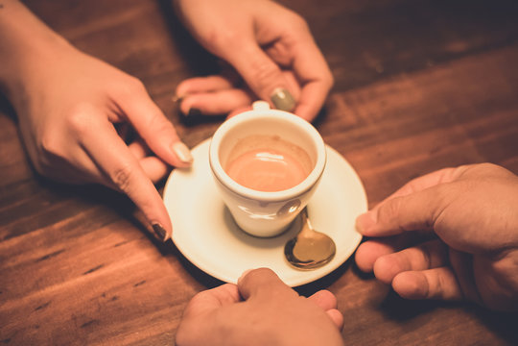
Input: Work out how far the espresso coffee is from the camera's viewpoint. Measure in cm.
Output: 33.6
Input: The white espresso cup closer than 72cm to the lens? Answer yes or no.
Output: Yes
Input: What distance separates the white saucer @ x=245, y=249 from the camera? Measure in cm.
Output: 31.3
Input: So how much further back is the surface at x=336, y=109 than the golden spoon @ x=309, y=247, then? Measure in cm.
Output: 8.6
